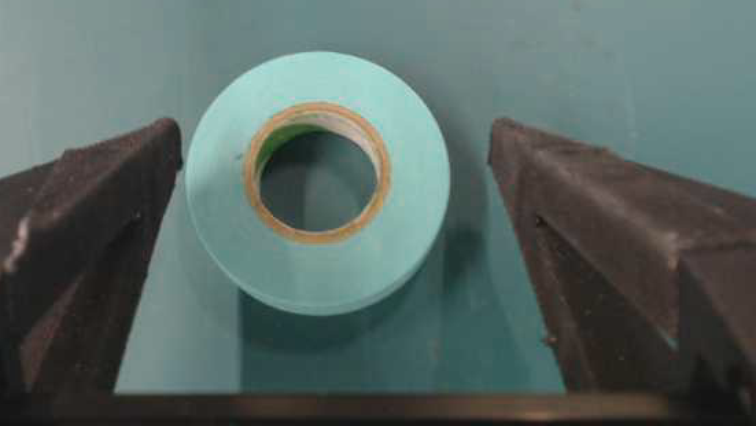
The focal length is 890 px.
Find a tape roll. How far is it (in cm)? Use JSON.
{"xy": [336, 271], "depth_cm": 17.2}
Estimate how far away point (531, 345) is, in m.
0.177
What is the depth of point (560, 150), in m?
0.128
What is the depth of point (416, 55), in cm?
20.1
